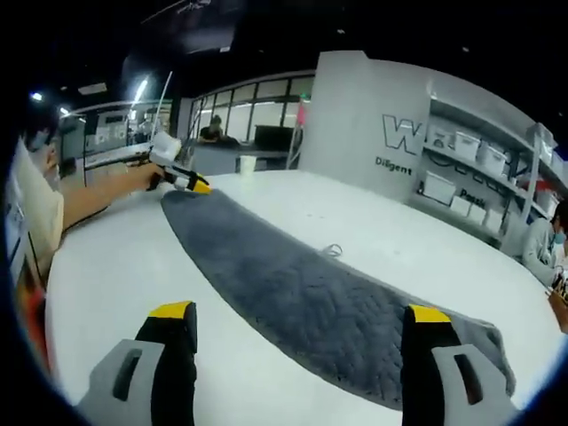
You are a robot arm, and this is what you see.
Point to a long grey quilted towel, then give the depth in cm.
x=302, y=288, 22.3cm
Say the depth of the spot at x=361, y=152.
240.3cm
